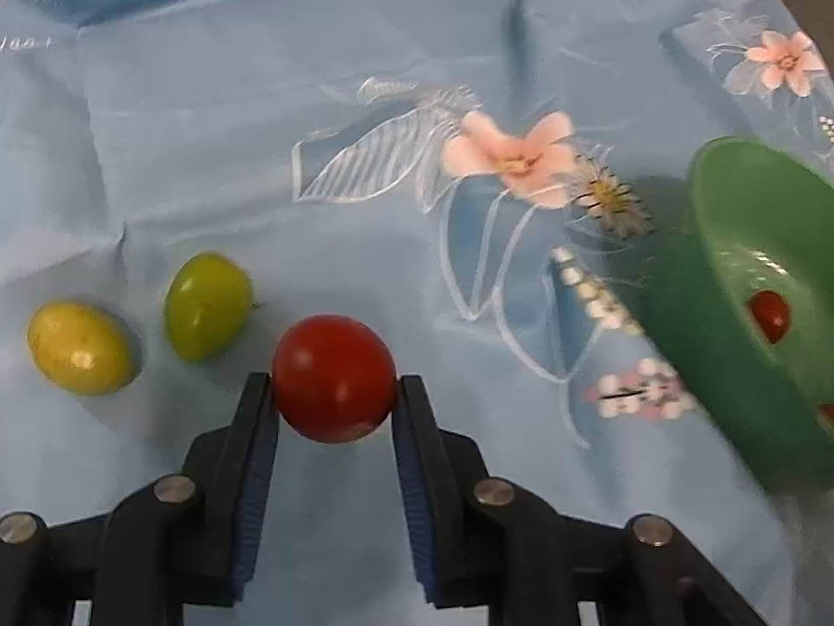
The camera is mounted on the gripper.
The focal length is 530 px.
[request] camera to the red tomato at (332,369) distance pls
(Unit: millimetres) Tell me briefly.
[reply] The red tomato at (332,369) sits 107 millimetres from the camera.
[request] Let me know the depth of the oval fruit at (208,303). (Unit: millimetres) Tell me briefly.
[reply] Measured from the camera, the oval fruit at (208,303) is 197 millimetres away.
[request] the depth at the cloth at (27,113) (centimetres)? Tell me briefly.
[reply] The z-distance from the camera to the cloth at (27,113) is 24.9 centimetres.
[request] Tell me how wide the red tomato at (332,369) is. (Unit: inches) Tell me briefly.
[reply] To fit around the red tomato at (332,369), the fingers should spread 1.0 inches.
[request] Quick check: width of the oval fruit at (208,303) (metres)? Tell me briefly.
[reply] Width-wise, the oval fruit at (208,303) comes in at 0.032 metres.
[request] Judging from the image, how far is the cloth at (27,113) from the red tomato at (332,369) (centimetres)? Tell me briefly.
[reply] From the cloth at (27,113) to the red tomato at (332,369) it is 24.7 centimetres.
